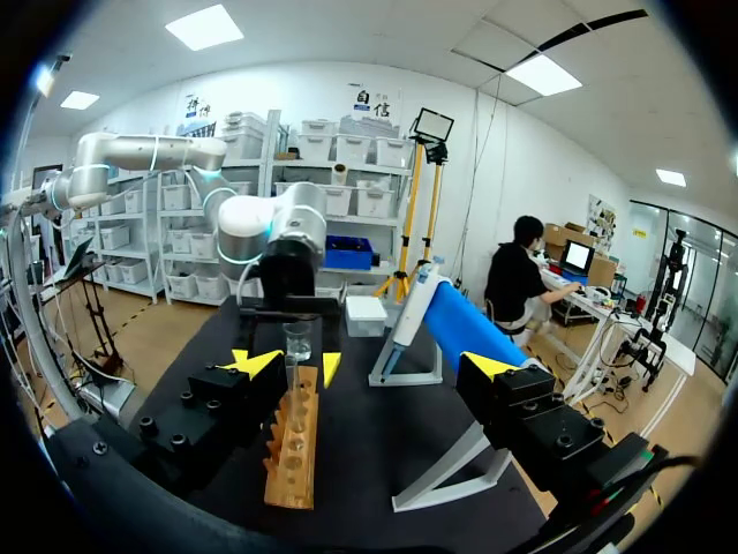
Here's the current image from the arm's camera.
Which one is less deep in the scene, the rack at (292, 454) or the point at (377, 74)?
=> the rack at (292, 454)
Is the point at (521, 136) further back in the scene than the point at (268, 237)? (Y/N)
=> Y
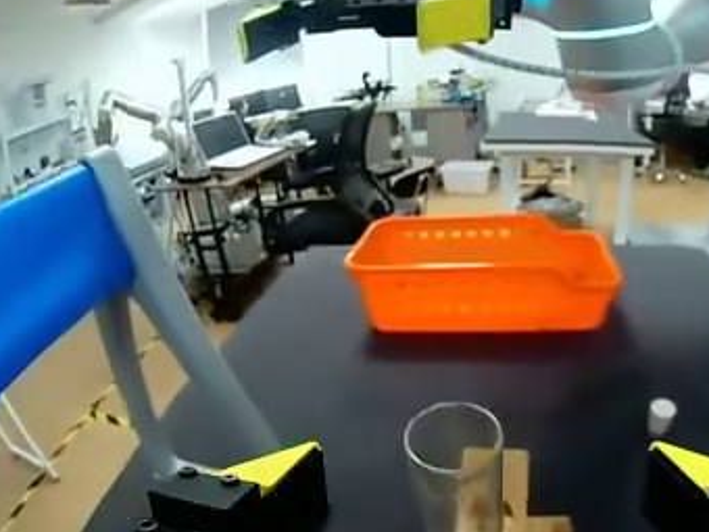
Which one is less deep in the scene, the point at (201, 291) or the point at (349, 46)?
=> the point at (201, 291)
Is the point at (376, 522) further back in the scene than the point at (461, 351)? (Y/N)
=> N
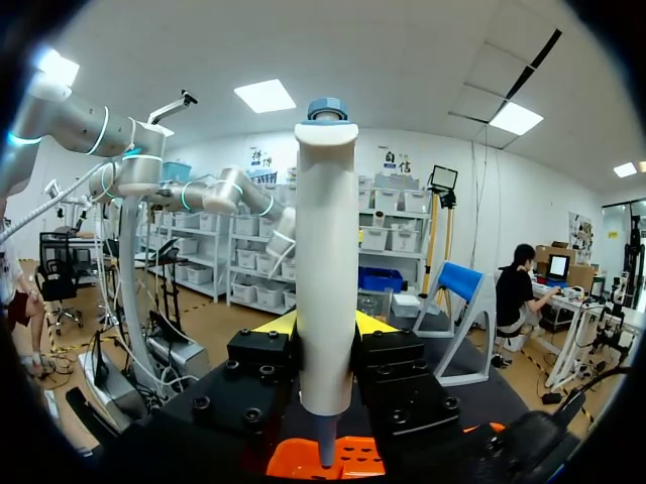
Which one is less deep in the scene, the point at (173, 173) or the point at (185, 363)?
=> the point at (185, 363)
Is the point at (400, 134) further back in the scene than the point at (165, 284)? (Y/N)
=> Y
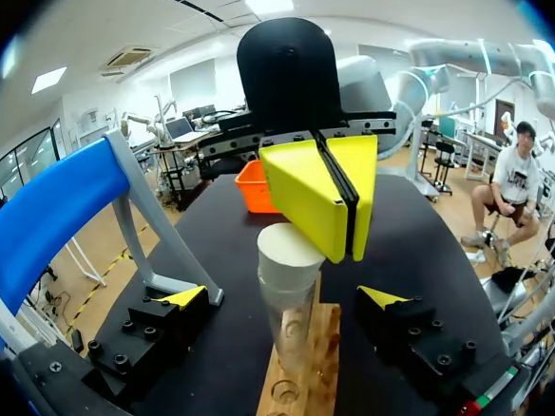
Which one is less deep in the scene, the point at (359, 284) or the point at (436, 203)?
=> the point at (359, 284)
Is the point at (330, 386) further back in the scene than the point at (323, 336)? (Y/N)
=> N
